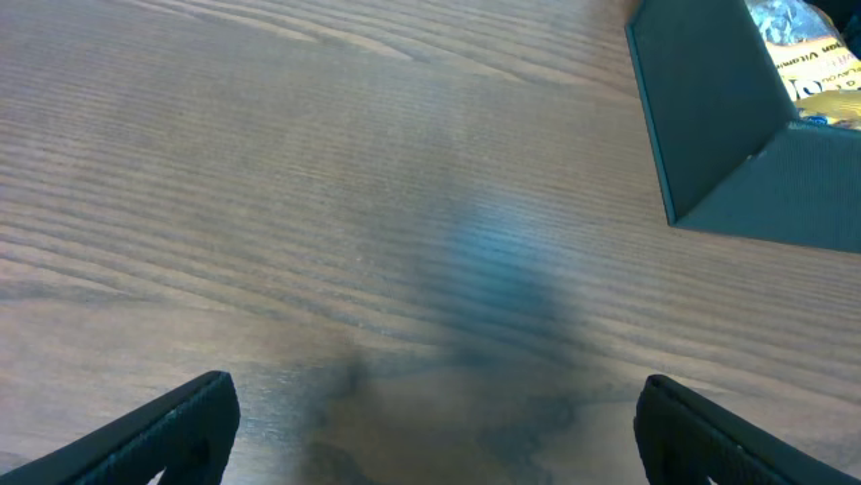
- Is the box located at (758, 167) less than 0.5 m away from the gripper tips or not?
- yep
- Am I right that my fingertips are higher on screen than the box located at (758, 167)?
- nope
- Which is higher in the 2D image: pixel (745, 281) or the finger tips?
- pixel (745, 281)
